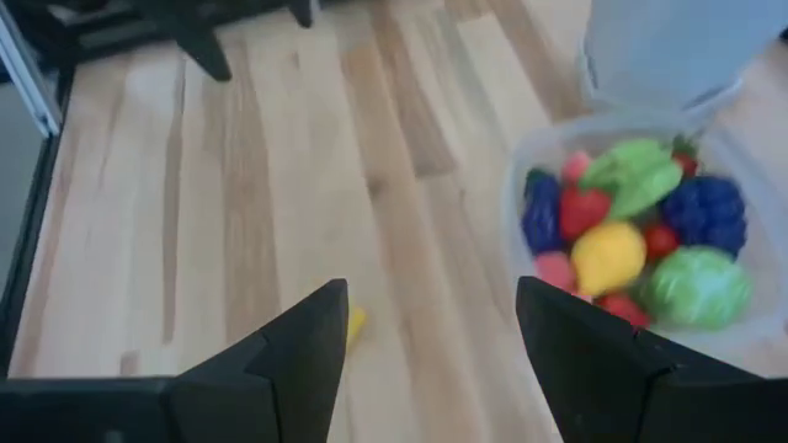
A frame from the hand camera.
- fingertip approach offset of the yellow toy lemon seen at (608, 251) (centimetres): 13.5
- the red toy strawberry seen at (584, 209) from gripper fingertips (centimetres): 19.4
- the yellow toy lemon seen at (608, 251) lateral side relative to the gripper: right
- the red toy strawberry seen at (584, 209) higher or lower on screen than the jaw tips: higher
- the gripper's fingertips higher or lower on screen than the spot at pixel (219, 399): higher
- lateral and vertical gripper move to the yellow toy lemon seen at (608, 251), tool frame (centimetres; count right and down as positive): 12.4, 4.9
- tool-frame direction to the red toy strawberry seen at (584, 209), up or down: down
